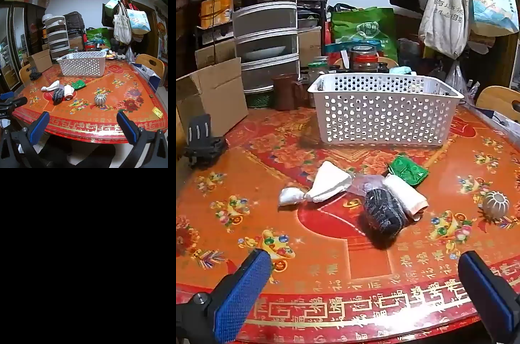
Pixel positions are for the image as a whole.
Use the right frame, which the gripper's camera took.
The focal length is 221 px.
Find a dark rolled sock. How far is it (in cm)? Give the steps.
Location: (383, 210)
Endpoints: (368, 220), (400, 204)
Size in the image = √((400 − 368)² + (220 − 204)²) = 36 px
Physical size ≈ 4.3 cm
Distance from the camera = focal length × physical size ÷ size in the image = 221 × 4.3 ÷ 36 = 26.4 cm
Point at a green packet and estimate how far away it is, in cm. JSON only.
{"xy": [407, 169], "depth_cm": 37.1}
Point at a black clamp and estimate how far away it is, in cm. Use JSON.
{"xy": [204, 145], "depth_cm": 37.9}
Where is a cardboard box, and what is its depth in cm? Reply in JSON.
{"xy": [209, 99], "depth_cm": 41.9}
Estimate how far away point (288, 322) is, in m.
0.183
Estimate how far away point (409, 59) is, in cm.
120.8
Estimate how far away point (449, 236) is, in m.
0.276
